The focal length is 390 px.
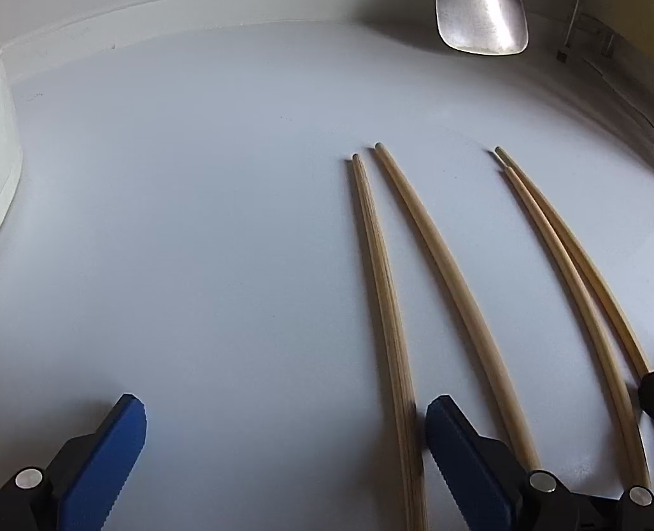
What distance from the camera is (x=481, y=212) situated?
0.175 metres

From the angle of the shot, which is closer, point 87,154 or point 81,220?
point 81,220

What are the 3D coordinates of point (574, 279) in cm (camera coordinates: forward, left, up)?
(15.3, -11.4, -0.4)

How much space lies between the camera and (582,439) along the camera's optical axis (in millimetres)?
114

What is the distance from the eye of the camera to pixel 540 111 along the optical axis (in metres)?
0.248

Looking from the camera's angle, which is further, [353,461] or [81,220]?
[81,220]

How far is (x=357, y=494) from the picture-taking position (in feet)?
0.337

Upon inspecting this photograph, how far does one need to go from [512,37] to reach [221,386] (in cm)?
34.5

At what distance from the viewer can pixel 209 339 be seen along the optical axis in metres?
0.130

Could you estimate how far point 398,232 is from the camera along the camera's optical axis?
0.164m

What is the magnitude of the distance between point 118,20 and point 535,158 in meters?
0.367

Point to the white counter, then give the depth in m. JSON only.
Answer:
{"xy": [190, 251], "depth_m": 0.152}

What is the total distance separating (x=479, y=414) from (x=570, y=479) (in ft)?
0.152

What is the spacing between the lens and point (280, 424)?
11.5 centimetres

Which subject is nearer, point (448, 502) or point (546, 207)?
point (448, 502)

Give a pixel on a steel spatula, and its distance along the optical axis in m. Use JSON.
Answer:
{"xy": [479, 2], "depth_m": 0.249}

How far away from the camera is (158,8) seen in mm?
283

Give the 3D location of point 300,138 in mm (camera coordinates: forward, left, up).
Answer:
(199, 13, 67)

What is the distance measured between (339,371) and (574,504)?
0.085m
